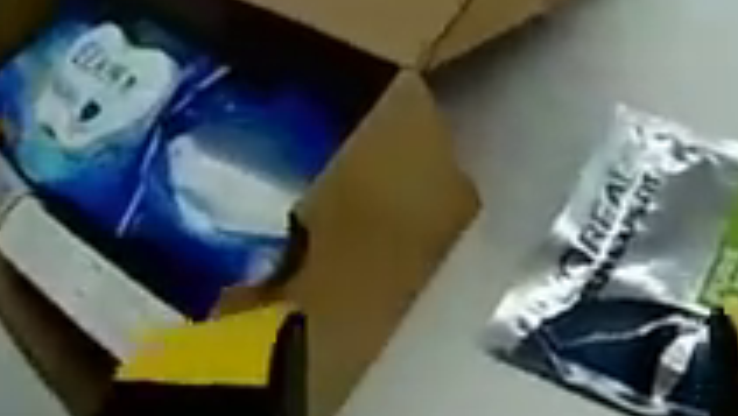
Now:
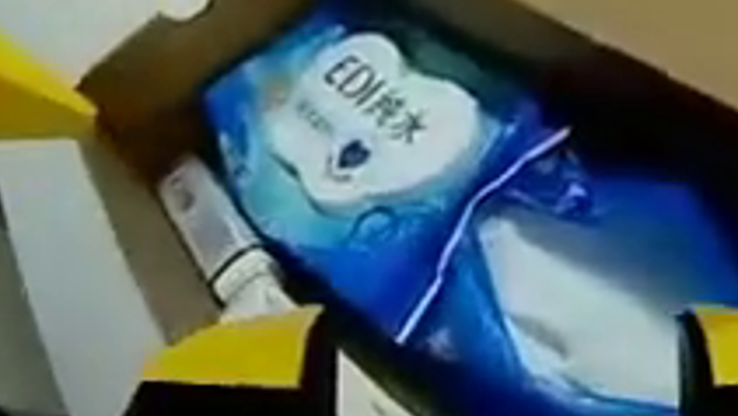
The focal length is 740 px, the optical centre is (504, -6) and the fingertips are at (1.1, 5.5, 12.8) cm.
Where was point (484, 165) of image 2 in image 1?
[171, 100]
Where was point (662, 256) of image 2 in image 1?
[283, 140]
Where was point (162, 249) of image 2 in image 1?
out of view
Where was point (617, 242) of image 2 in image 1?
[254, 136]
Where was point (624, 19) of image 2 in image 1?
out of view
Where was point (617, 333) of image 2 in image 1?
[246, 193]
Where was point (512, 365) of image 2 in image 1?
[180, 227]
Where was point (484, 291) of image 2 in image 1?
[166, 185]
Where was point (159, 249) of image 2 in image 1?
out of view
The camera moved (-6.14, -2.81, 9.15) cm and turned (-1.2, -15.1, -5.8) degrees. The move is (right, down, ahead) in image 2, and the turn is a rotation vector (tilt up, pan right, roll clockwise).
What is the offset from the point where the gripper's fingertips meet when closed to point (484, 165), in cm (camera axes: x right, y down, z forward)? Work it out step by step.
Same point in image 1: (171, 100)
Lens distortion: significant, but it mostly cancels in the depth
With the camera's turn undone = (171, 100) rotated by (1.2, 15.1, 5.8) degrees = (378, 55)
Parallax in y = 55 − 165 = -110 px
Pixels from centre = 55 − (-6) = 61 px
Depth = (focal length × move down − pixels from centre × move ahead) / parallax = (740 × (-2.81) − 61 × 9.15) / (-110) = (-2079.4 − 558.15) / (-110) = -2637.55 / (-110) = 24.0 cm
Right of the camera ≈ -0.6 cm
Down from the camera ≈ 5.7 cm
Offset = (right, down, depth) − fingertips = (-0.6, 5.7, 24.0) − (1.1, 5.5, 12.8) = (-1.7, 0.2, 11.2) cm
Would closing now pinch that exact spot? no
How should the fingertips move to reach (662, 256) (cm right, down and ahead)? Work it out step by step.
Same point in image 1: (283, 140)
Lens distortion: too large to triangulate
Estimated depth ≈ 19.3 cm
Right of the camera ≈ 4.4 cm
Down from the camera ≈ 7.3 cm
Offset = (right, down, depth) − fingertips = (4.4, 7.3, 19.3) − (1.1, 5.5, 12.8) = (3.3, 1.8, 6.5) cm
Would closing now pinch that exact spot? no
